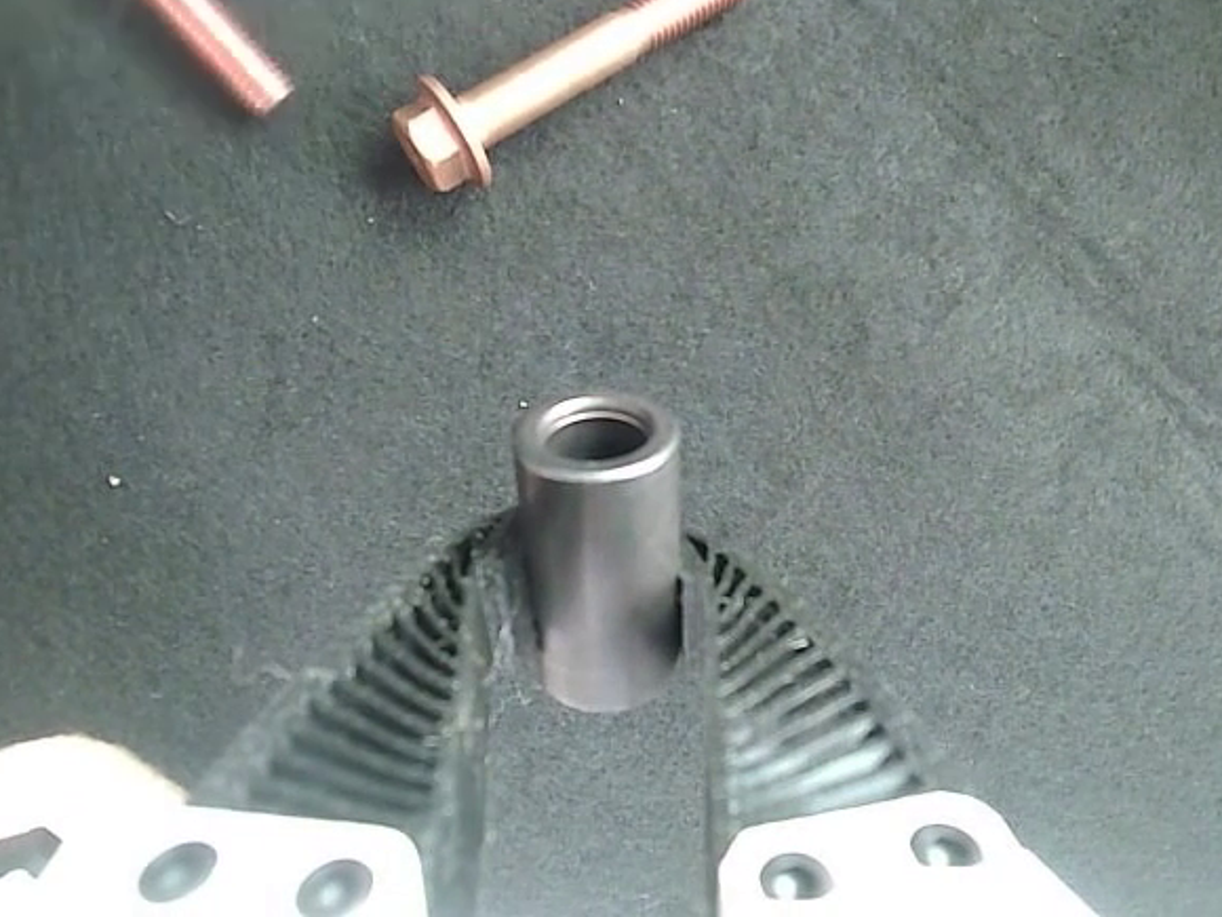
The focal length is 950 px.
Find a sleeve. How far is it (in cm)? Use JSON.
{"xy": [599, 517], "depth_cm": 10.5}
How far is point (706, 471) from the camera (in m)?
0.203
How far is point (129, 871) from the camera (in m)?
0.072
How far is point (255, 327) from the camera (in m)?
0.176
